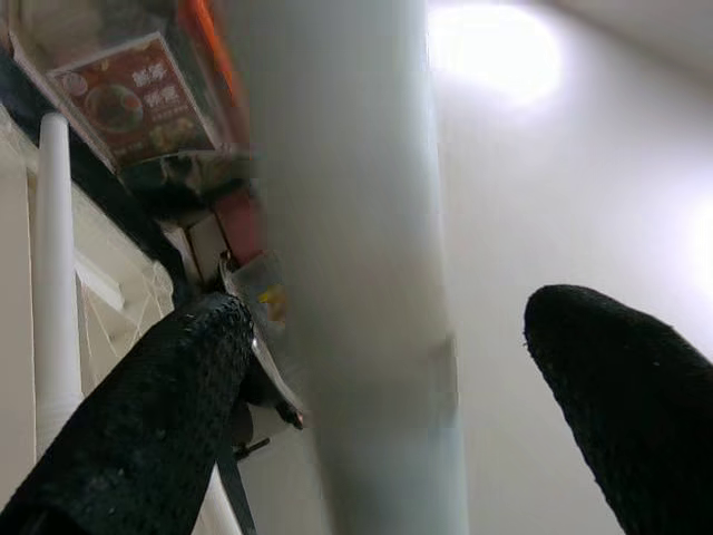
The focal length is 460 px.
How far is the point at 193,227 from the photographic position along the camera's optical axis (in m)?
1.251

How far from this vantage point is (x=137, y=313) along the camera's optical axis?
0.636m

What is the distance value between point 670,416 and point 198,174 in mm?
1018

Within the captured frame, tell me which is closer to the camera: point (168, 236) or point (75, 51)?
point (75, 51)

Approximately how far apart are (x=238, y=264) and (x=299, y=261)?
3.412 feet

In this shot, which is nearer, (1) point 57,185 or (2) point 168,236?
(1) point 57,185

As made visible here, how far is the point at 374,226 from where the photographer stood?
0.085 m

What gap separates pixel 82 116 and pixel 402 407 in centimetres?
91.1

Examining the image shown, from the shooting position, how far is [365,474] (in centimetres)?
9.8

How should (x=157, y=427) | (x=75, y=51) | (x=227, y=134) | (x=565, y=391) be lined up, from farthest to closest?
(x=227, y=134)
(x=75, y=51)
(x=565, y=391)
(x=157, y=427)

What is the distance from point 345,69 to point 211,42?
854mm

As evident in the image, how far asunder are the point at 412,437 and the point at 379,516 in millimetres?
22

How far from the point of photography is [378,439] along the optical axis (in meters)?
0.095

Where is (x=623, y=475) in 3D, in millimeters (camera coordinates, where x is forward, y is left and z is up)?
(68, -40, -32)

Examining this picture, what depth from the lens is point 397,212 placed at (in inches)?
3.33

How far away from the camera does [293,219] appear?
86 millimetres

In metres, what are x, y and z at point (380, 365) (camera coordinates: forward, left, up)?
(0.091, -0.004, -0.020)

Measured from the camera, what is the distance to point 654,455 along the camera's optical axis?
0.201 feet

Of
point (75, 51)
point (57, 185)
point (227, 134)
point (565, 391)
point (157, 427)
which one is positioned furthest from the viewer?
point (227, 134)

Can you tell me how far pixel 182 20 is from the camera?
2.510 feet

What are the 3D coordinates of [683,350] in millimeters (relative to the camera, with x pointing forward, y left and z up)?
(69, -50, -13)

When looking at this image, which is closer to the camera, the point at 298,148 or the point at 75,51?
the point at 298,148
